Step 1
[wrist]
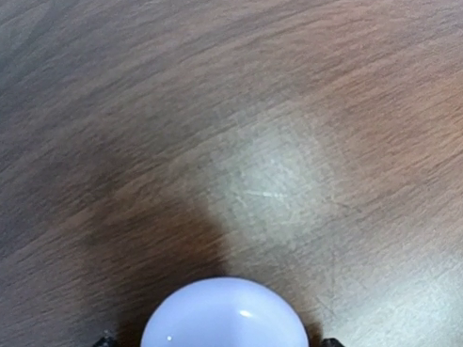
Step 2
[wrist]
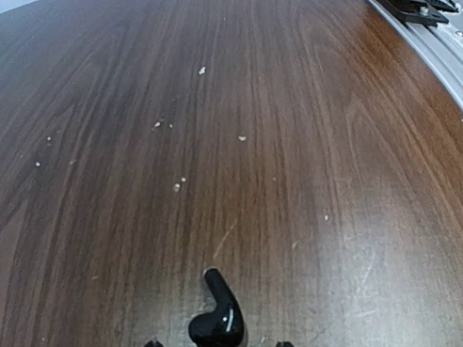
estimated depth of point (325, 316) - 10.2 centimetres
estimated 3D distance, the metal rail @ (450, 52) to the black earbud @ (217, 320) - 30.4 centimetres
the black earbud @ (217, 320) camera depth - 9.7 centimetres
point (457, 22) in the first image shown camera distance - 11.8 centimetres
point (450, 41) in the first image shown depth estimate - 11.5 centimetres
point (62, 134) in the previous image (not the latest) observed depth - 10.3 centimetres
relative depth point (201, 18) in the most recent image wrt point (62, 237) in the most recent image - 15.3 centimetres
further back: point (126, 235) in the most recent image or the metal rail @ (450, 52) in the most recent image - The metal rail @ (450, 52) in the most recent image
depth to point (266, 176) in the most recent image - 14.6 centimetres
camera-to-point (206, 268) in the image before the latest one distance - 9.7 centimetres
